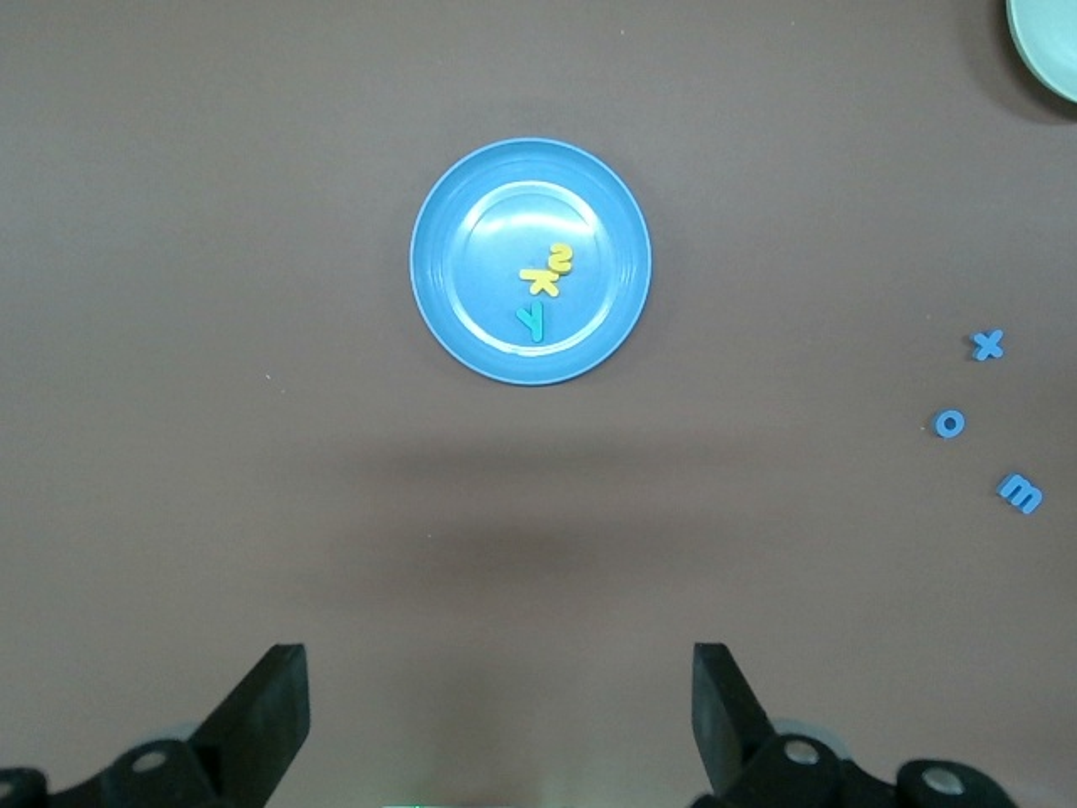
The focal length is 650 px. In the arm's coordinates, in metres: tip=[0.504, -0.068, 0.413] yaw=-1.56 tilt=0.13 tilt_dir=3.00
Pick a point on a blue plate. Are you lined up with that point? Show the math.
Blue plate: at (529, 239)
Spot straight below the gripper: (540, 382)
Error right in the picture: about -0.008 m
Error up in the picture: about 0.121 m
Picture right, in the arm's axes = (cos(yaw), sin(yaw)) = (cos(-1.56), sin(-1.56)) = (0.011, -1.000)
Picture up, in the arm's axes = (-sin(yaw), cos(yaw)) = (1.000, 0.011)
Move = error right * picture right + error up * picture up = -0.008 * (0.011, -1.000) + 0.121 * (1.000, 0.011) = (0.121, 0.009) m
New position = tip + move = (0.504, -0.068) + (0.121, 0.009) = (0.625, -0.059) m
Distance to move = sqrt(0.121^2 + 0.009^2) = 0.121 m
Lined up (within 0.02 m)? 0.121 >= 0.02, so no
